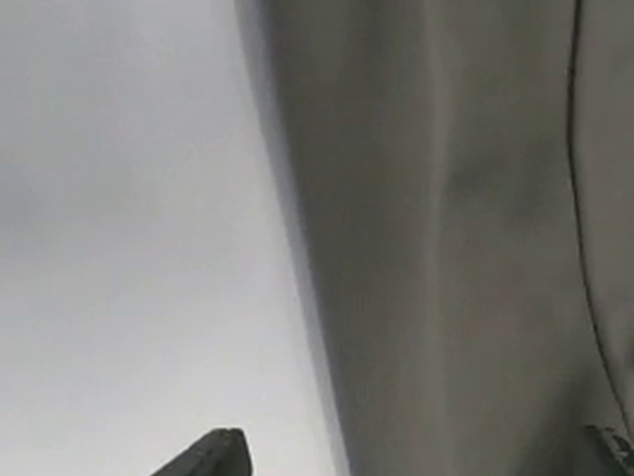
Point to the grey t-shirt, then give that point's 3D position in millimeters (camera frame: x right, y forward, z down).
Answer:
(604, 168), at (71, 228, -18)

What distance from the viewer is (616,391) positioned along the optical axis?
0.235 m

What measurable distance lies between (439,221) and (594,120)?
4.8 centimetres

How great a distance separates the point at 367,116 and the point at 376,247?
1.12 inches

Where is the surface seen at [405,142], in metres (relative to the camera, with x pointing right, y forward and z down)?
(0.020, 0.208, -0.021)

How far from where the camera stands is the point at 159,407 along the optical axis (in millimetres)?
197

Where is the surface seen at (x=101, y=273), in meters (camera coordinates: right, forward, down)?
(-0.042, 0.189, 0.007)

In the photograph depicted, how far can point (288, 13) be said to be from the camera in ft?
0.634

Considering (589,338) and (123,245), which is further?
(589,338)

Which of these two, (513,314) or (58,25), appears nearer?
(58,25)

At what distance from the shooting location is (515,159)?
219 mm

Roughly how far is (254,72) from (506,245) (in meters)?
0.071

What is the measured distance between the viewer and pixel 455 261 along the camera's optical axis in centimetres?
21.4

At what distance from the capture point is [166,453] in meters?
0.199

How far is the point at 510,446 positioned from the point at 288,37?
4.37 inches

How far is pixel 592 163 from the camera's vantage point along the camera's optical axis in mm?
226

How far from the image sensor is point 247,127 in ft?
0.639

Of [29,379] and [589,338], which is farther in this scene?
[589,338]
